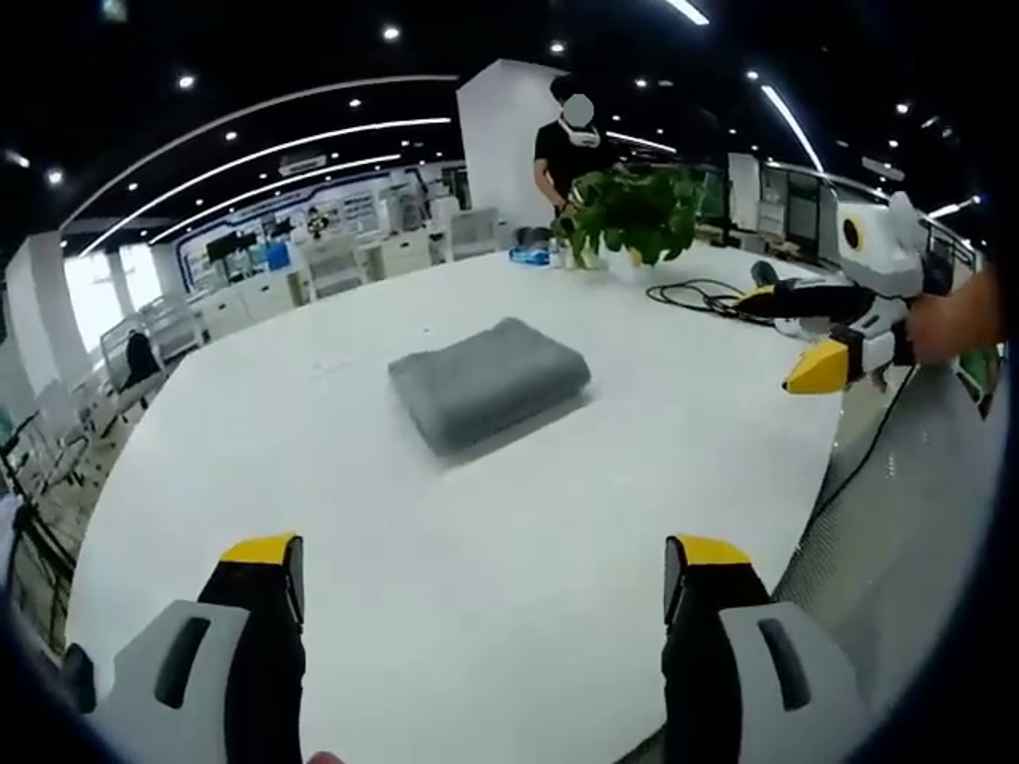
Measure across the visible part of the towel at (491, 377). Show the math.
Real size ~ 18.8 cm
Endpoints: (408, 414), (564, 345)
Size in the image = sqrt((564 - 408)**2 + (414 - 345)**2) = 171 px
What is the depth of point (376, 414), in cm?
37.3
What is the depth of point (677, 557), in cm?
8.4
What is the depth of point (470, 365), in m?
0.37
